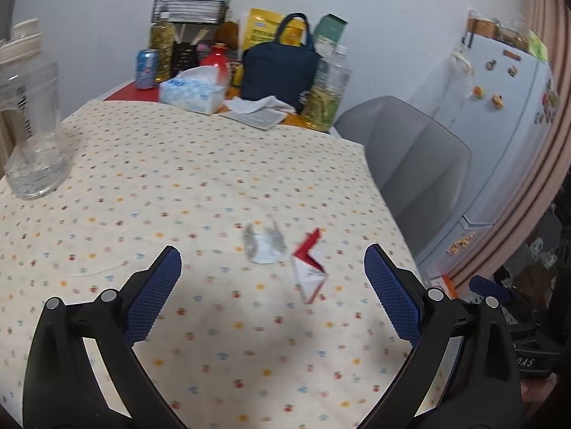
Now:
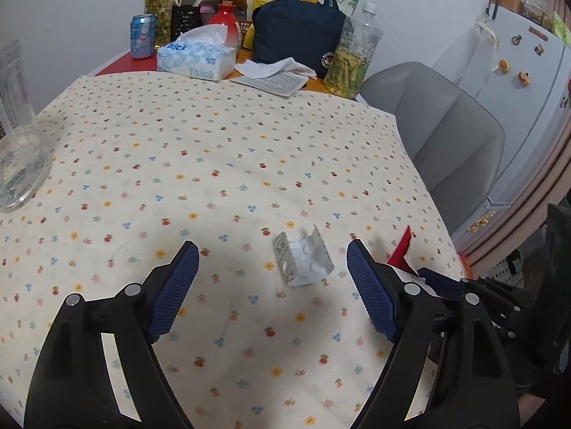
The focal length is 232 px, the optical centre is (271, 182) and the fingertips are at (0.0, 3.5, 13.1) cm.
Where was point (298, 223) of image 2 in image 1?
[264, 223]
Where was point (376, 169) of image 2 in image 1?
[336, 187]
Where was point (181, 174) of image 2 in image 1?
[177, 184]
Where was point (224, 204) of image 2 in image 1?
[208, 206]
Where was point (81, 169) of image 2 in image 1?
[97, 174]
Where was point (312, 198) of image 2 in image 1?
[277, 206]
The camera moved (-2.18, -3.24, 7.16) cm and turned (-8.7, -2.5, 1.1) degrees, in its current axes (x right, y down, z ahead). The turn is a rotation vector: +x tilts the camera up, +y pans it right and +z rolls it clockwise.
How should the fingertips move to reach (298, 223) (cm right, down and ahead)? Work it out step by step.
In image 1: (264, 223)
Lens distortion: small
With the camera's turn undone = (264, 223) rotated by (8.7, 2.5, -1.1) degrees = (275, 187)
Disparity in y = 187 − 223 = -36 px
Pixels from centre = 187 − 182 = 5 px
Depth = (focal length × move down − pixels from centre × move ahead) / disparity = (232 × (-3.24) − 5 × 7.16) / (-36) = (-751.68 − 35.8) / (-36) = -787.48 / (-36) = 21.9 cm
Right of the camera = (x − centre x) × depth / focal length = (298 − 271) × 21.9 / 232 = 2.5 cm
Down from the camera = (y − centre y) × depth / focal length = (223 − 182) × 21.9 / 232 = 3.9 cm
Offset = (right, down, depth) − fingertips = (2.5, 3.9, 21.9) − (0.0, 3.5, 13.1) = (2.5, 0.4, 8.8) cm
Between the fingers? no
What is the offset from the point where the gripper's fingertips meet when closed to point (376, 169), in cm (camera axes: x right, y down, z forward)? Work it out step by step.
In image 1: (336, 187)
Lens distortion: too large to triangulate
Depth by eye ≈ 30.7 cm
Right of the camera ≈ 15.0 cm
Down from the camera ≈ -1.9 cm
Offset = (right, down, depth) − fingertips = (15.0, -1.9, 30.7) − (0.0, 3.5, 13.1) = (15.0, -5.4, 17.6) cm
Between the fingers? no
